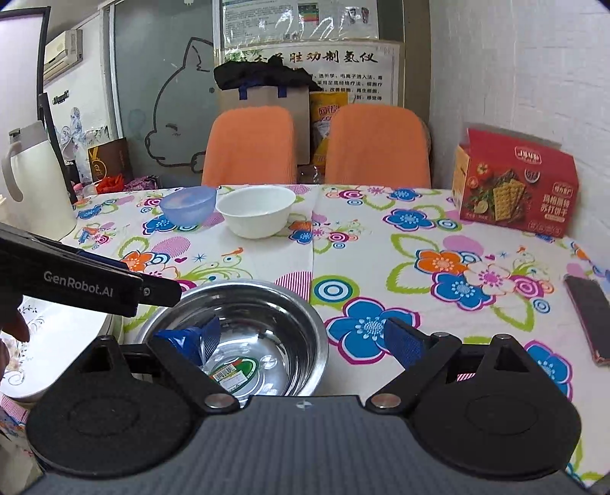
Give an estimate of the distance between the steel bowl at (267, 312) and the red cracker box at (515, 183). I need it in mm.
426
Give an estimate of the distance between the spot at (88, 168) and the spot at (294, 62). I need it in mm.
1707
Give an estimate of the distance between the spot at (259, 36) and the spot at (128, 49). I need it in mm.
898
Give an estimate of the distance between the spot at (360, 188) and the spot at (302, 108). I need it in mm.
782
